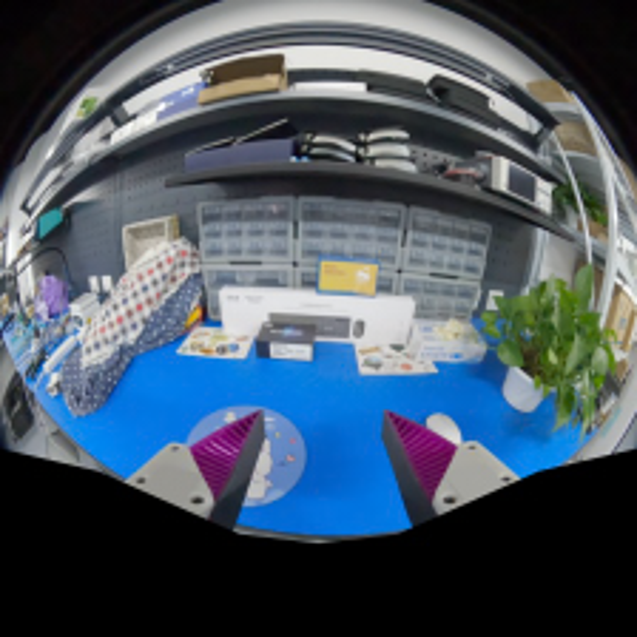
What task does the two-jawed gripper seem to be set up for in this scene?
Picking up objects from a table

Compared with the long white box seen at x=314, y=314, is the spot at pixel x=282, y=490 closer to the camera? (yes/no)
yes

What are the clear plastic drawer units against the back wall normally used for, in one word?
Storage

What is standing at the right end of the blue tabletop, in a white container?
It is a leafy green potted plant.

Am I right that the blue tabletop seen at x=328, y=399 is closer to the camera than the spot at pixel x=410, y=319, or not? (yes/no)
yes

